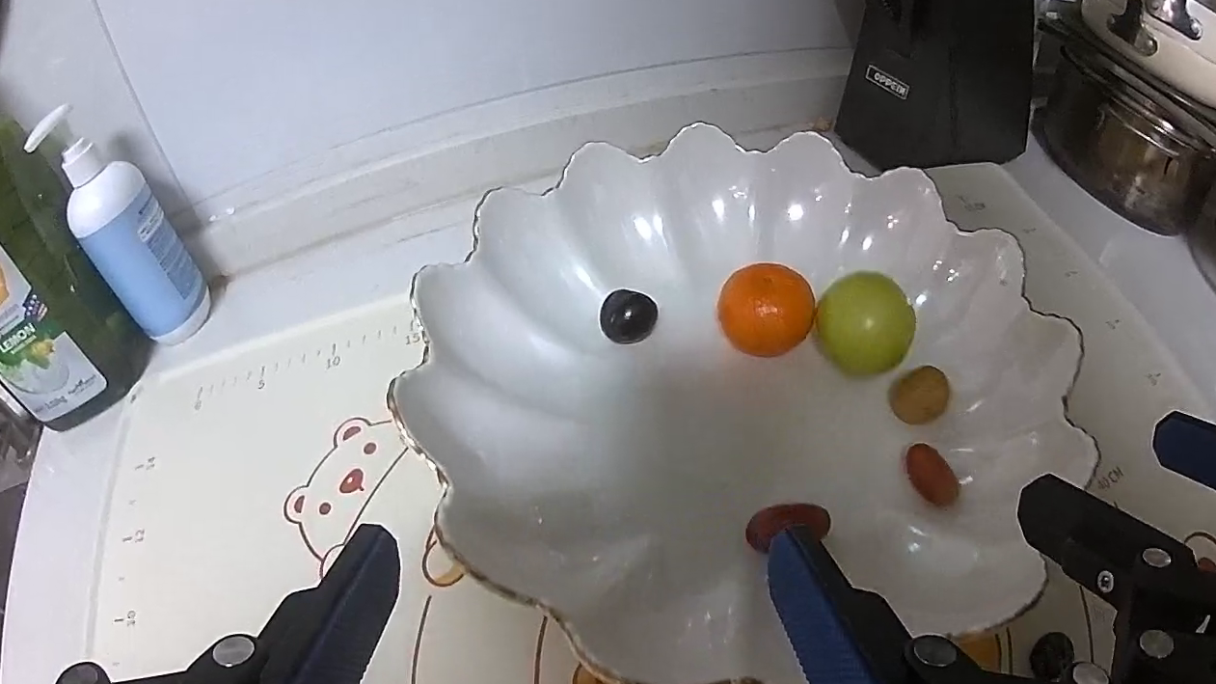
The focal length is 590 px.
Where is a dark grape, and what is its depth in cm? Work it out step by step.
Pixel: (626, 315)
Opposite edges: (599, 316), (658, 316)
Span in the image = 658 - 599 = 59 px
True span: about 2.8 cm
Depth = focal length * true span / span in the image = 590 * 2.8 / 59 = 28.0 cm
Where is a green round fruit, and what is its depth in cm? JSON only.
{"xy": [864, 325], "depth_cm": 24.4}
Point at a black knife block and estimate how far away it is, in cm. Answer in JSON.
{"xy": [937, 41], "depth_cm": 29.0}
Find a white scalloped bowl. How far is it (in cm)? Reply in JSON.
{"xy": [551, 417], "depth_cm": 26.2}
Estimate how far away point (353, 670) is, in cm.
8.7
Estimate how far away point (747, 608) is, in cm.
19.7
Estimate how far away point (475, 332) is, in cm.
26.0
